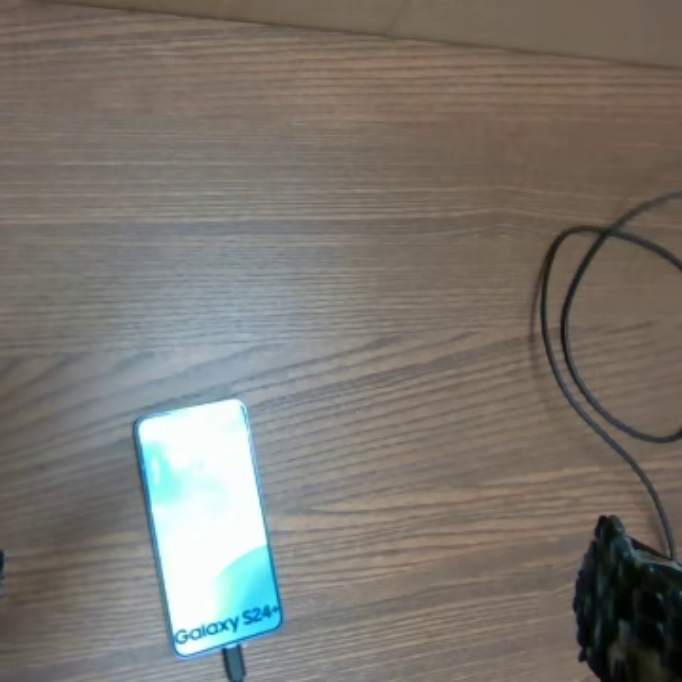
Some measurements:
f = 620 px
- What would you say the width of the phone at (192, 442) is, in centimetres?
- The real width of the phone at (192, 442) is roughly 7.4 centimetres.
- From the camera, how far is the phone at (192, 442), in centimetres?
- Looking through the camera, the phone at (192, 442) is about 41.5 centimetres away.
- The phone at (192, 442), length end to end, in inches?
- Measured end to end, the phone at (192, 442) is approximately 6.2 inches.
